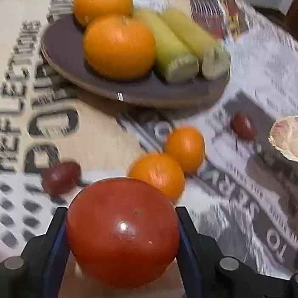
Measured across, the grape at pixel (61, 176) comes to 1.9 centimetres.
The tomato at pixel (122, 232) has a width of 4.2 centimetres.
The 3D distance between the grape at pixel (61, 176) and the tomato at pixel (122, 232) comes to 8.4 centimetres.
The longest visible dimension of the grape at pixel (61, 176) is 2.8 centimetres.
